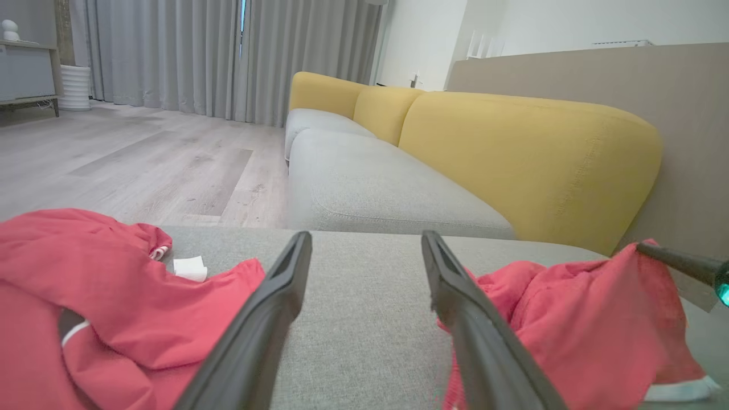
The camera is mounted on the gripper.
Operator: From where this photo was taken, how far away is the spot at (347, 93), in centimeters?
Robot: Its depth is about 257.8 centimeters.
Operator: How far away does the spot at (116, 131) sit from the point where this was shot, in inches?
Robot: 75.3 inches from the camera.
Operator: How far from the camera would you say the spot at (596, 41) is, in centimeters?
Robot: 115.3 centimeters.
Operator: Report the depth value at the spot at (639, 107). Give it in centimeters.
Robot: Close to 78.5 centimeters.
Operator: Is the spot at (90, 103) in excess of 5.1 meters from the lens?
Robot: no
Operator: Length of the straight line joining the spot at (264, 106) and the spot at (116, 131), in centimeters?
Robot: About 160.1 centimeters, straight-line.
